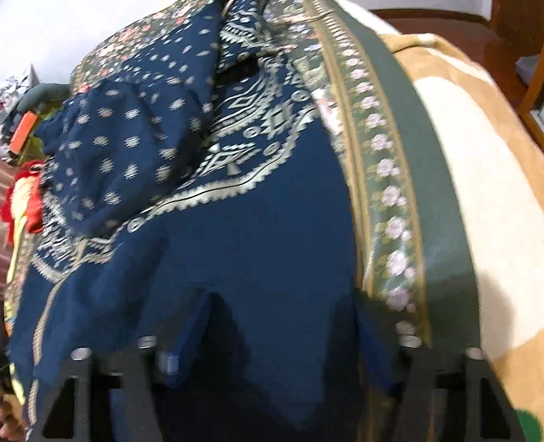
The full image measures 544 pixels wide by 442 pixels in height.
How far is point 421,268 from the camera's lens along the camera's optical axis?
0.096m

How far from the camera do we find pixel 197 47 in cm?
20.2

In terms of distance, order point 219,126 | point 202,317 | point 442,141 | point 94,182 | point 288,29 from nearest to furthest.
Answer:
1. point 202,317
2. point 442,141
3. point 94,182
4. point 219,126
5. point 288,29

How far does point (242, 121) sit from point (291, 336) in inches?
6.22

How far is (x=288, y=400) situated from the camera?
0.080 metres

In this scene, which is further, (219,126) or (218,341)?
(219,126)

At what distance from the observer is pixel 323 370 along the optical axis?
0.277 ft

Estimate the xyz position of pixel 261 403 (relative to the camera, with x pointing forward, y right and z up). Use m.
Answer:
(0.081, -0.005, -0.076)

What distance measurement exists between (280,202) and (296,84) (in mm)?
100

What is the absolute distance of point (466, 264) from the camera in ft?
0.292

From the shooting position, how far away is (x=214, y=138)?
0.179 metres

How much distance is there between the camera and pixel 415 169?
115 millimetres

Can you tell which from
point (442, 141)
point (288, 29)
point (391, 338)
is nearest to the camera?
point (391, 338)

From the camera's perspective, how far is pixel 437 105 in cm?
12.1

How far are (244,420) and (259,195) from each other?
11.7 cm

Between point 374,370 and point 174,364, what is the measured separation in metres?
0.064

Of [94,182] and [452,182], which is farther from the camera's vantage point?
[94,182]

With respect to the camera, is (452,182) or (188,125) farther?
(188,125)

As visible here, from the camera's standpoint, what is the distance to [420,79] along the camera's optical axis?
133mm

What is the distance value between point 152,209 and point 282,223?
0.301 feet

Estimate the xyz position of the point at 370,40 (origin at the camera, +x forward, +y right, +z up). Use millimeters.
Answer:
(175, 94, 178)

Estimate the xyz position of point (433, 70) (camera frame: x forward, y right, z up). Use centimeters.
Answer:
(13.4, 12.7, 12.2)

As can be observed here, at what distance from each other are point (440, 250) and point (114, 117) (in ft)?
0.769
